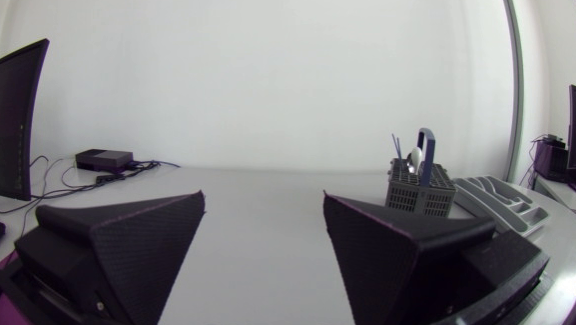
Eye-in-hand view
Q: does the camera sit more than 30 cm from the spot at pixel (239, 77)
True or false?
A: true
Q: Could you estimate how far the spot at pixel (176, 255) is from the camera (cm)? Tell me briefly.
A: Close to 7.4 cm.
Q: Camera-wise, the spot at pixel (130, 35) or the spot at pixel (226, 248), which is closer? Tell me briefly.
A: the spot at pixel (226, 248)
